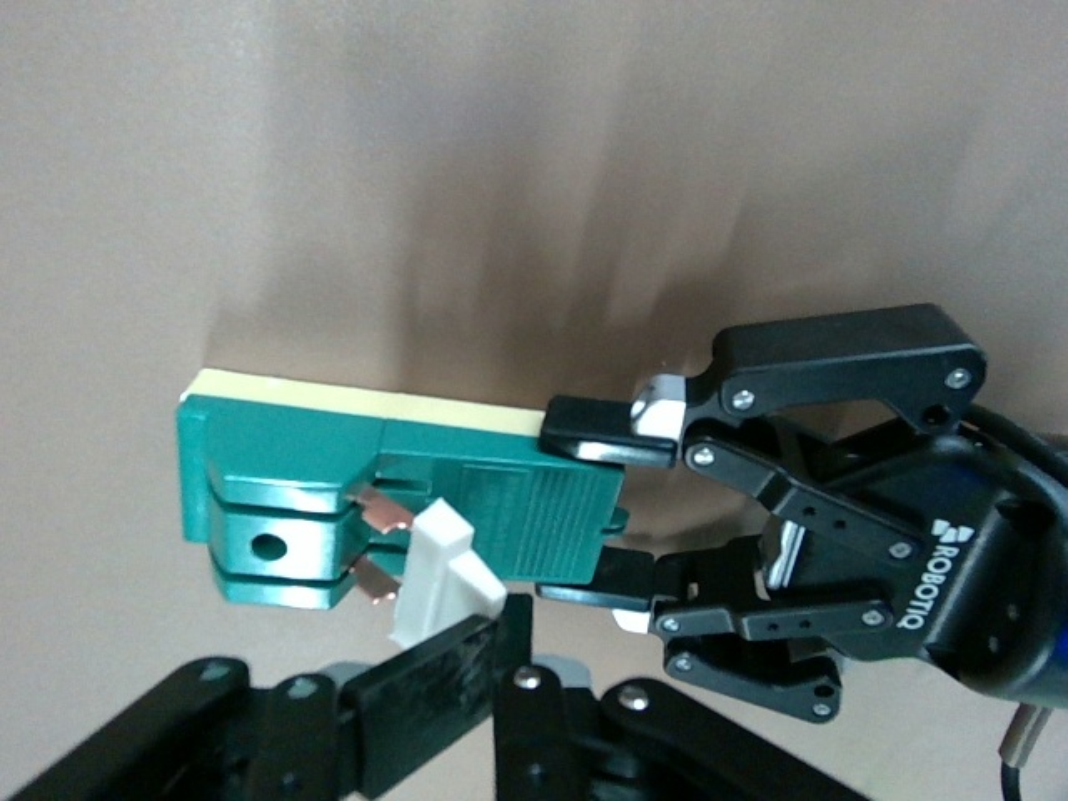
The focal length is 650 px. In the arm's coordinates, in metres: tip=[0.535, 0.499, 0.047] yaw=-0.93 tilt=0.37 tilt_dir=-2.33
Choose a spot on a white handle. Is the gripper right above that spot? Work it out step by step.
White handle: at (441, 571)
Going straight down, the gripper lands at: (493, 566)
Gap right in the image ≈ -0.011 m
Gap up in the image ≈ 0.025 m
Image right, in the arm's axes = (cos(yaw), sin(yaw)) = (cos(-0.93), sin(-0.93)) = (0.598, -0.802)
Image up, in the arm's axes = (-sin(yaw), cos(yaw)) = (0.802, 0.598)
Move = gap right × image right + gap up × image up = -0.011 × (0.598, -0.802) + 0.025 × (0.802, 0.598) = (0.013, 0.024) m
Goal = tip + move = (0.535, 0.499) + (0.013, 0.024) = (0.548, 0.523) m
Distance to move = √(0.013² + 0.024²) = 0.027 m
Lined up (within 0.02 m)? 0.027 ≥ 0.02, so no
